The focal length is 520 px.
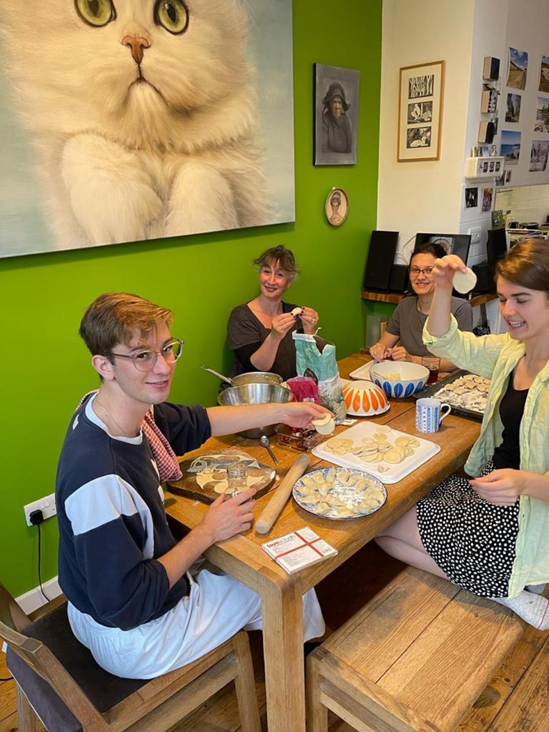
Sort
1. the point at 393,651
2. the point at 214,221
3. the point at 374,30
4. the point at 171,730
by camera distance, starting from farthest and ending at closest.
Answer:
the point at 374,30
the point at 214,221
the point at 171,730
the point at 393,651

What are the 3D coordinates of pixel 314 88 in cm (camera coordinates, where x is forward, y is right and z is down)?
(264, 20, -140)

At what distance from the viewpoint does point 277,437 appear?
1.62 metres

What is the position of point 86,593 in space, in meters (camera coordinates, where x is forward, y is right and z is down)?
(1.12, -0.40, 0.49)

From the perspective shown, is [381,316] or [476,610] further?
[381,316]

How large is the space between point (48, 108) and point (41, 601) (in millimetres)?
1815

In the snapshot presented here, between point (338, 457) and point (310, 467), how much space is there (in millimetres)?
89

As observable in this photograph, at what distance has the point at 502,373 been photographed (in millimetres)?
1554

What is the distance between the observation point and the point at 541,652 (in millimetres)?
1710

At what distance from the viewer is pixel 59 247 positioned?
1.84 metres

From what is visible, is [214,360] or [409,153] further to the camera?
[409,153]

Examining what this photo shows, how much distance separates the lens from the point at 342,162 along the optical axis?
2.91 m

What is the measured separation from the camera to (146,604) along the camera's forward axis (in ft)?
3.45

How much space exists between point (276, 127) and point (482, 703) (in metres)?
2.40

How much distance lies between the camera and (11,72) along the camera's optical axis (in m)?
1.63

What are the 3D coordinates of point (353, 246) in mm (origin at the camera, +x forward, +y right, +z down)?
(3189, 484, -728)

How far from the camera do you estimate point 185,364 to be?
2371 millimetres

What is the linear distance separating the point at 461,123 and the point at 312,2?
0.98m

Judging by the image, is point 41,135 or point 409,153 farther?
point 409,153

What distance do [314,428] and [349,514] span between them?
37 cm

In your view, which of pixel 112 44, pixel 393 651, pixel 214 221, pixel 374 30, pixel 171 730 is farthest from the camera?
pixel 374 30

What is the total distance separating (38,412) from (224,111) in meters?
1.46

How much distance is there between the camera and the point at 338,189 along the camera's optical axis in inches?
116
